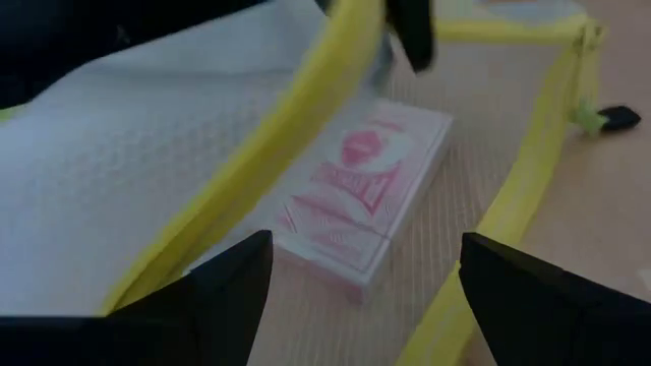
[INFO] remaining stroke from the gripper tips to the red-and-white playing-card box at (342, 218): 26 mm
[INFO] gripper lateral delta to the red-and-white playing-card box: 4 mm to the left
